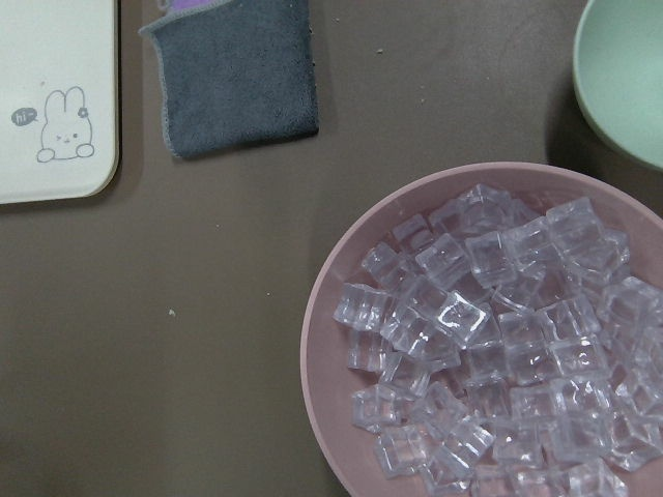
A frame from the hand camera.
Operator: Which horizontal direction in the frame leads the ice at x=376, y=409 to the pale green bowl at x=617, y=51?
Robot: right
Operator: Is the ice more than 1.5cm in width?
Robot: Yes.
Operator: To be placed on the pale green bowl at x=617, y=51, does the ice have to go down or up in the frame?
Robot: up
